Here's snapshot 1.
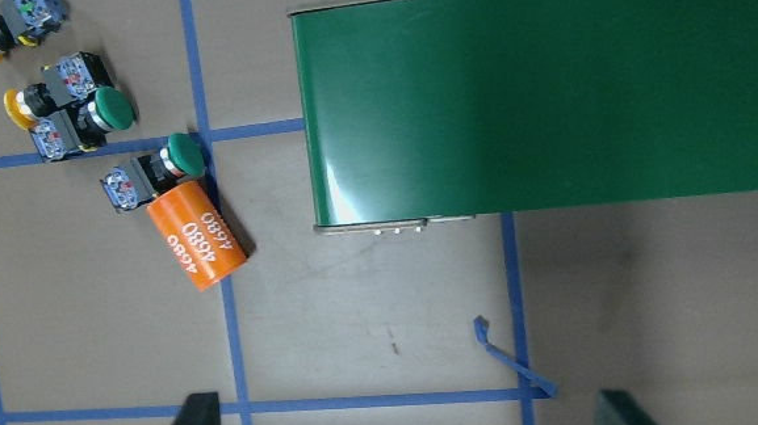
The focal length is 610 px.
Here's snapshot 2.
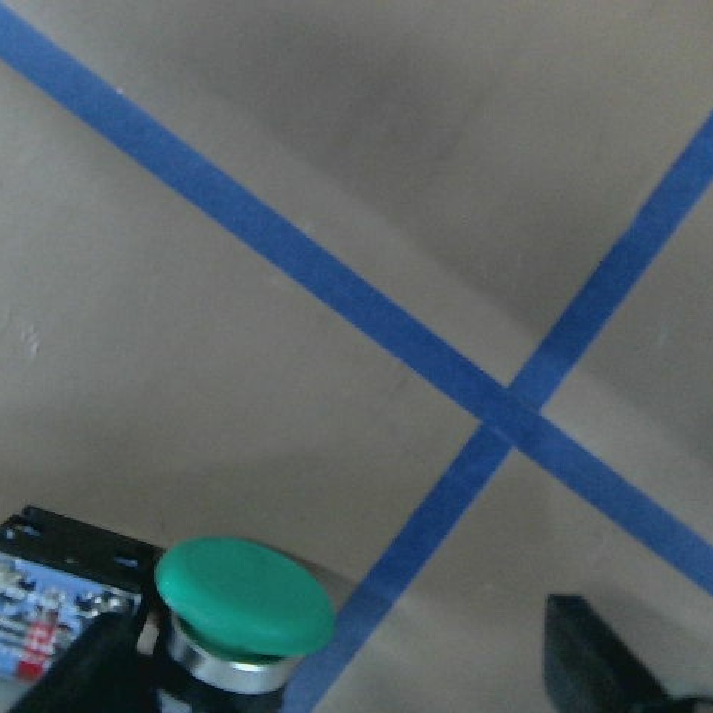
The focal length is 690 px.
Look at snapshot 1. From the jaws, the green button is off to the left as seen in the photo.
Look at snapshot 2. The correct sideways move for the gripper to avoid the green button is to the right.
